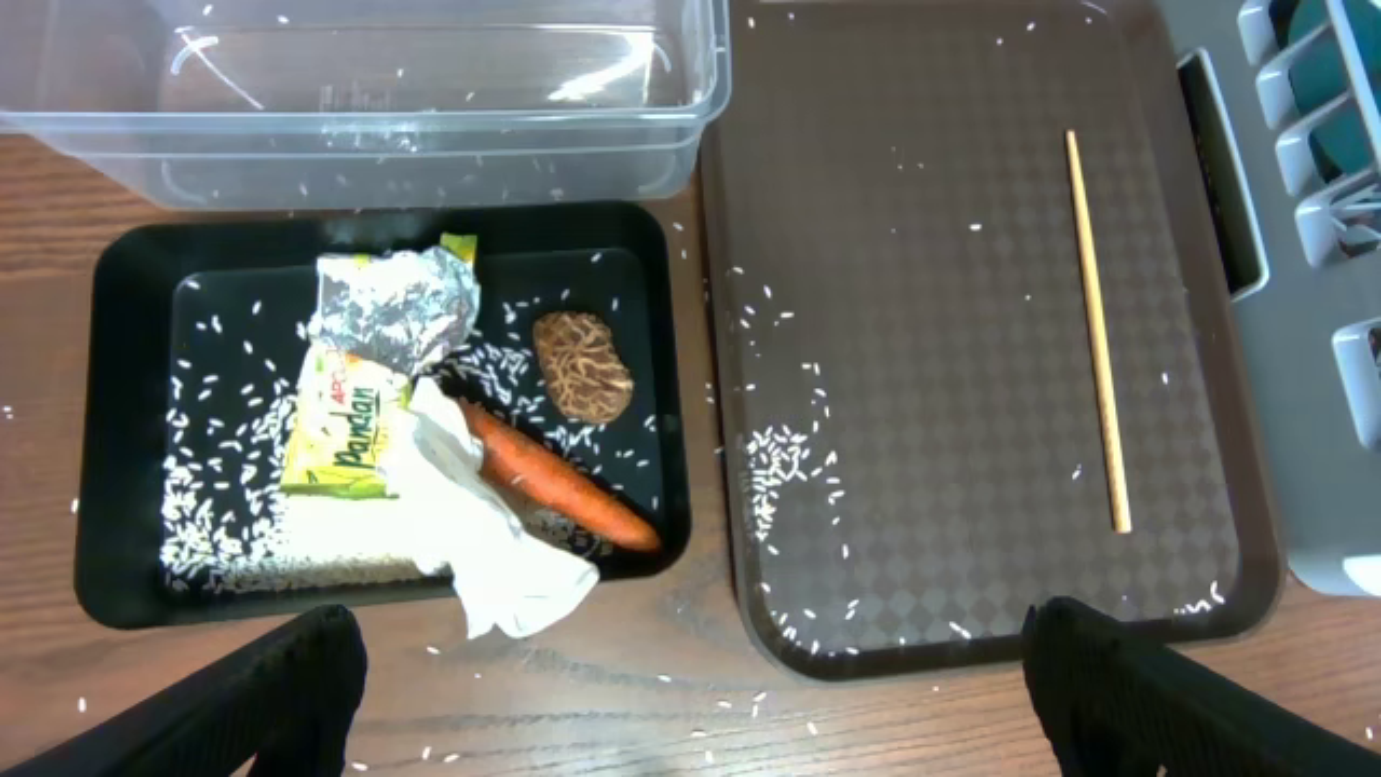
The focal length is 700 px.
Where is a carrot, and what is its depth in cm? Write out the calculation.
Pixel: (525, 467)
Edges: (481, 442), (656, 549)
Span in pixels = √((656 − 481)² + (549 − 442)²) = 205 px
Physical span ≈ 9.9 cm
Depth = focal length × physical span ÷ span in pixels = 700 × 9.9 ÷ 205 = 33.8 cm
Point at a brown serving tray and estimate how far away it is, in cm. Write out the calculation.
Pixel: (894, 249)
Edges: (719, 349), (1226, 302)
Span in pixels = √((1226 − 719)² + (349 − 302)²) = 509 px
Physical span ≈ 29.9 cm
Depth = focal length × physical span ÷ span in pixels = 700 × 29.9 ÷ 509 = 41.1 cm
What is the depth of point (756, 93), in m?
0.416
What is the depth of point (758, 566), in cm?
36.3
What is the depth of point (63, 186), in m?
0.375
